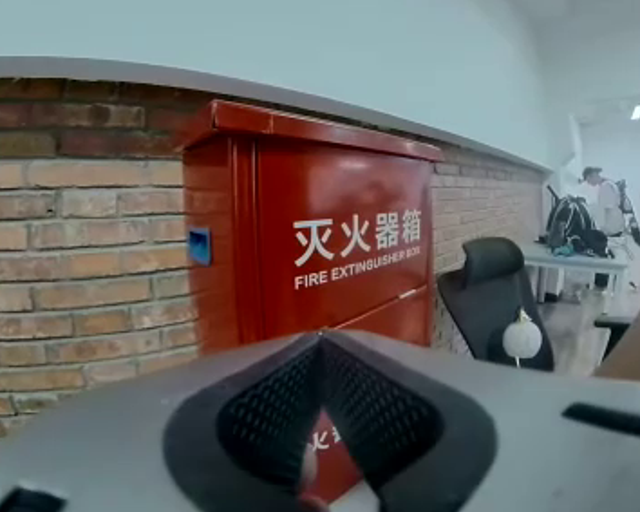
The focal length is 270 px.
From the viewpoint of this photo, the surface at (348, 161) is 11.1 inches away.
From the viewpoint of this photo, the surface at (286, 107) is 24.6 inches away.
From the viewpoint of this photo, the surface at (317, 143) is 9.9 inches away.
